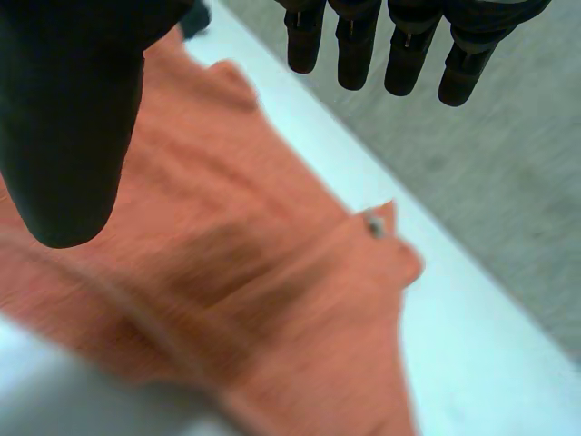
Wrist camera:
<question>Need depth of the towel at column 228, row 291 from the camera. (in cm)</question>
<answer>27 cm</answer>
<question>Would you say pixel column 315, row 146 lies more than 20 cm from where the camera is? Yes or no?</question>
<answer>Yes</answer>
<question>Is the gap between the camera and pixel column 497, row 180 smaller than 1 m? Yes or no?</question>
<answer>Yes</answer>
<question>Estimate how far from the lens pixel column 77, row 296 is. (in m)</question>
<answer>0.20 m</answer>
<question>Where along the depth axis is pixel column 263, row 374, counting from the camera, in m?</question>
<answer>0.24 m</answer>
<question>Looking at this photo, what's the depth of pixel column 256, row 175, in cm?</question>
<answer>38 cm</answer>
